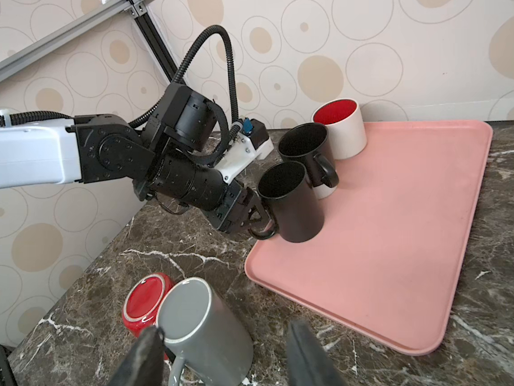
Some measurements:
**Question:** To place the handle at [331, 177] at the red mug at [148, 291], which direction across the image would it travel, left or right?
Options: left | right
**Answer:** left

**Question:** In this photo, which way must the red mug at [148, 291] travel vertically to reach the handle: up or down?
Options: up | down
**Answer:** up

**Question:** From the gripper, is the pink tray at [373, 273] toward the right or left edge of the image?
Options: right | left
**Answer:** right

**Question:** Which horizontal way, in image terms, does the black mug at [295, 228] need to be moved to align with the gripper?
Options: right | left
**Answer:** left

